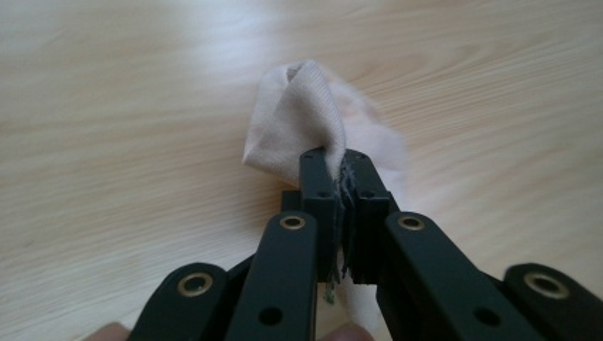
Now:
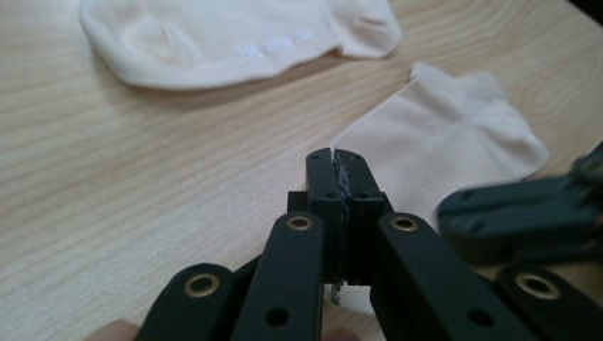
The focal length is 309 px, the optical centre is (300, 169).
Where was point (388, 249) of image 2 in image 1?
on the gripper
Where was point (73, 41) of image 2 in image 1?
hidden
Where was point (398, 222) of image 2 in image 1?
on the gripper
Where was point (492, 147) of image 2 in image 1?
out of view
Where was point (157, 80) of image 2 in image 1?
hidden
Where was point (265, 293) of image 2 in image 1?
on the gripper
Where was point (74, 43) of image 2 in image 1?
hidden
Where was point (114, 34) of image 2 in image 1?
hidden
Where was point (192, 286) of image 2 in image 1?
on the gripper
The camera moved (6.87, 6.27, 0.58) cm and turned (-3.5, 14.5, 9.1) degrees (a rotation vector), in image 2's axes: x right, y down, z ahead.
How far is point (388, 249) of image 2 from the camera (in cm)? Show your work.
Match in image 1: it moves with the camera, so can't triangulate
Depth ≈ 6.5 cm
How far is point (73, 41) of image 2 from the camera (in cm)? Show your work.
Match in image 1: hidden, so can't triangulate
Depth ≈ 13.4 cm
